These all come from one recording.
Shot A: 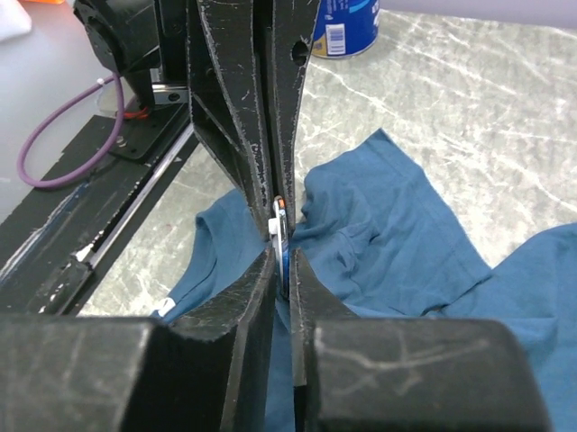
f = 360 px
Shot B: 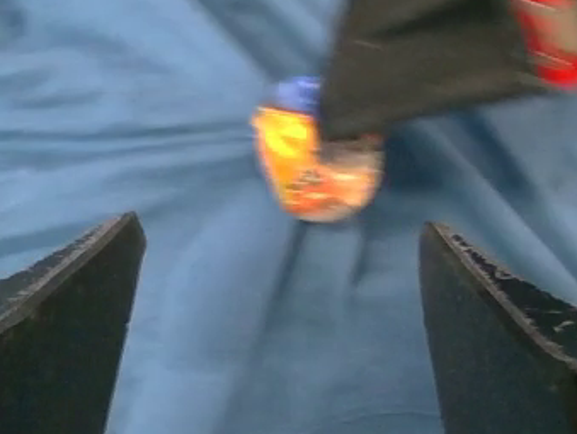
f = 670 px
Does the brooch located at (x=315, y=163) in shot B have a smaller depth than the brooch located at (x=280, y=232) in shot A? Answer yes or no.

no

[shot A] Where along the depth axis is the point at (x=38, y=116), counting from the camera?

roughly 47.1 centimeters

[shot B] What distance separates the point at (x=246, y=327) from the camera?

roughly 24.2 centimeters

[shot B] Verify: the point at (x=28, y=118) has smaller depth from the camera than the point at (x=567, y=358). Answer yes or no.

no

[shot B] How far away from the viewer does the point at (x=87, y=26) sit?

roughly 25.0 centimeters

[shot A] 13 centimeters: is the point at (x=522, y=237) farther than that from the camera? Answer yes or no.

yes

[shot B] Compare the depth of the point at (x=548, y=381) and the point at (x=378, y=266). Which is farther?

the point at (x=378, y=266)

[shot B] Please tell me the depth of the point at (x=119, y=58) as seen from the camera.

roughly 25.0 centimeters

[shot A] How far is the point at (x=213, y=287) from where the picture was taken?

roughly 30.2 centimeters

